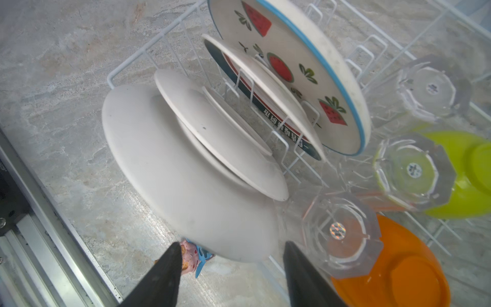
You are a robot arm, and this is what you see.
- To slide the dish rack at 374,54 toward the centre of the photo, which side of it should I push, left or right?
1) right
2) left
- 1
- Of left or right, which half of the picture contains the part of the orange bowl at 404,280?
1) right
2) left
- 1
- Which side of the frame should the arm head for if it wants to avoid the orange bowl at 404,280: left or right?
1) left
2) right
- 1
